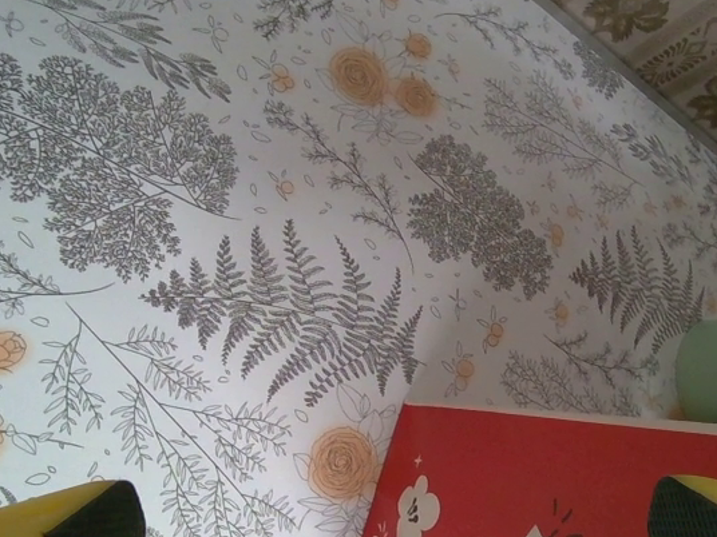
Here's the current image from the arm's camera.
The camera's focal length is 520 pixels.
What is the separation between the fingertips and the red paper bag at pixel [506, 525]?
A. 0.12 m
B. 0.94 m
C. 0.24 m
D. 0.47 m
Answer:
A.
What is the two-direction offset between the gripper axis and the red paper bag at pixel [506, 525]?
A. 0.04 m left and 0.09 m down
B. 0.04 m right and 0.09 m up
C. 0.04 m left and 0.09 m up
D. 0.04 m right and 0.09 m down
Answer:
D.
